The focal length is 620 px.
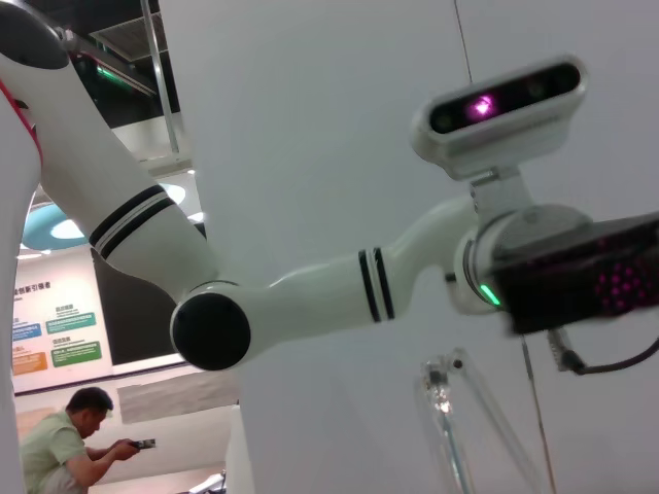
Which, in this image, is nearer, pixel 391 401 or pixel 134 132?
pixel 391 401

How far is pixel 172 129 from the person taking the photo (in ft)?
12.723

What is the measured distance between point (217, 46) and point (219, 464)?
11.835ft

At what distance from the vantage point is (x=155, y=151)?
4575 millimetres

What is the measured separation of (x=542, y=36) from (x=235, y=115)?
40.8 cm

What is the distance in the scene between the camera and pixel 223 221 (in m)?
0.854

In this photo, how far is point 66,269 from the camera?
5620mm

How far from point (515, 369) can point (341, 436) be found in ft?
0.796

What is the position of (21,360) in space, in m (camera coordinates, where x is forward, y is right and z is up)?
(5.660, -2.832, -0.999)

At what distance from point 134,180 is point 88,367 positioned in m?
5.576

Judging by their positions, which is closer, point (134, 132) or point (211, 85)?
point (211, 85)

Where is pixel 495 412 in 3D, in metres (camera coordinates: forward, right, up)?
(0.796, 0.202, -0.206)

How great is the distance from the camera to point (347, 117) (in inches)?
32.47

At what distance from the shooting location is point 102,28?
4.057m

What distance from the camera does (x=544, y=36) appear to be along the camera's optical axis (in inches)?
30.66

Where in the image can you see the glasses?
(445, 413)

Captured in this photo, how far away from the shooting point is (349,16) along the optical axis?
0.825m
